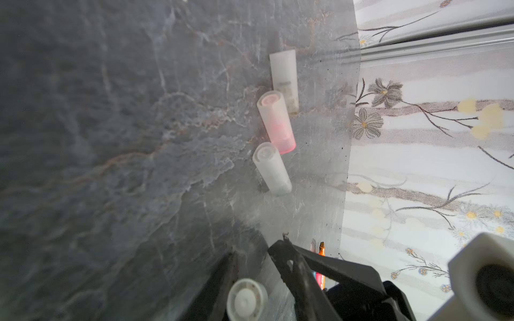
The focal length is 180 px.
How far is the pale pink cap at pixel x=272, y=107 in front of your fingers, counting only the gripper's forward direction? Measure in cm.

The pale pink cap at pixel x=272, y=107 is 3.7 centimeters ahead.

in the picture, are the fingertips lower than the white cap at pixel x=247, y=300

No.

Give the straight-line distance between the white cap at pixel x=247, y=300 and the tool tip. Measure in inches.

0.7 inches.

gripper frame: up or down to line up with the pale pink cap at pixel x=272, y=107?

To aim directly at the pale pink cap at pixel x=272, y=107, the end effector must shift, in its own frame, up.

